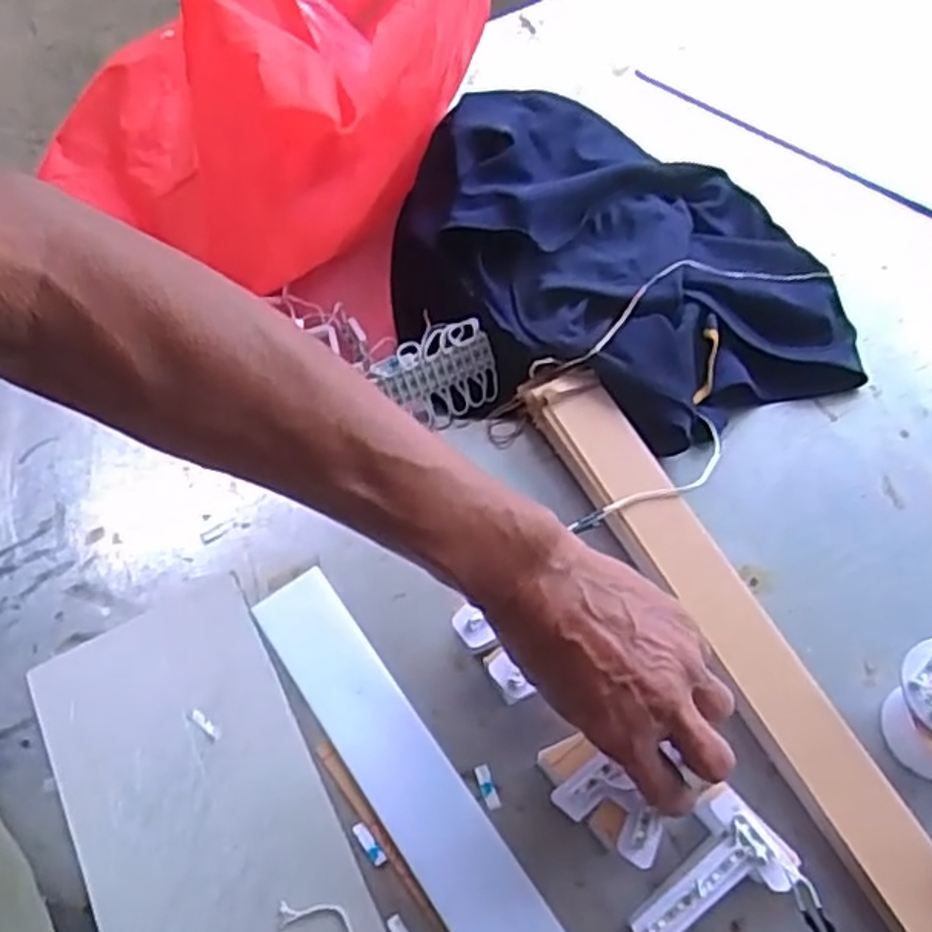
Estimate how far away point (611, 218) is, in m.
0.575
